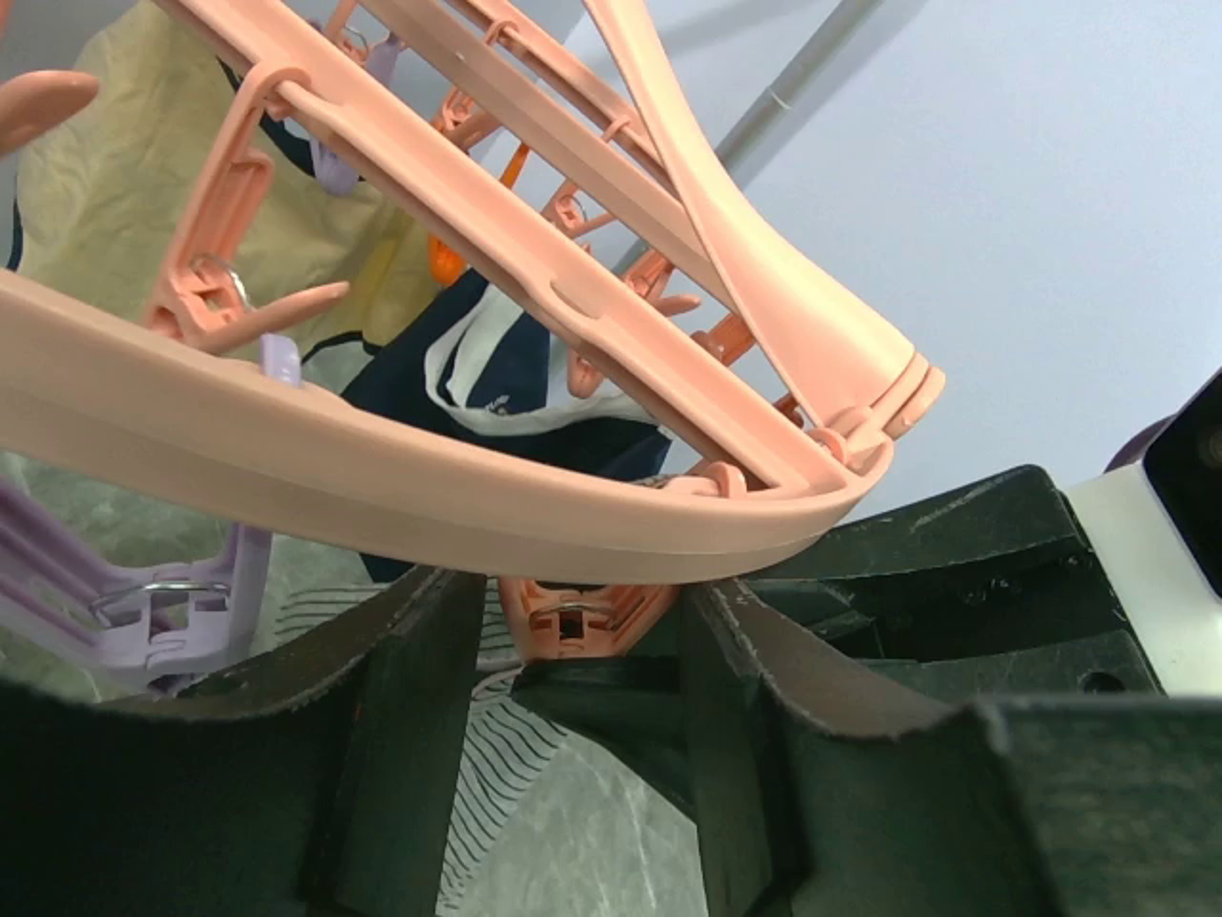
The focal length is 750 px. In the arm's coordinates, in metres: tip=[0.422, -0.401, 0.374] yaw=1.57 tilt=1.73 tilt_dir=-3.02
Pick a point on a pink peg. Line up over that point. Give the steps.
Pink peg: pixel (575, 612)
Spot straight below the gripper: (578, 552)
Gap right in the picture ≈ 0.006 m
Gap up in the picture ≈ -0.006 m
Picture right, in the arm's axes = (cos(yaw), sin(yaw)) = (cos(1.57), sin(1.57)) = (0.001, 1.000)
Picture up, in the arm's axes = (-sin(yaw), cos(yaw)) = (-1.000, 0.001)
Move = gap right × picture right + gap up × picture up = 0.006 × (0.001, 1.000) + (-0.006) × (-1.000, 0.001) = (0.006, 0.006) m
Target = tip + move = (0.422, -0.401) + (0.006, 0.006) = (0.428, -0.395) m
Length of the move = √(0.006² + 0.006²) = 0.008 m
Lined up to begin with (within 0.02 m)? 0.008 < 0.02, so yes
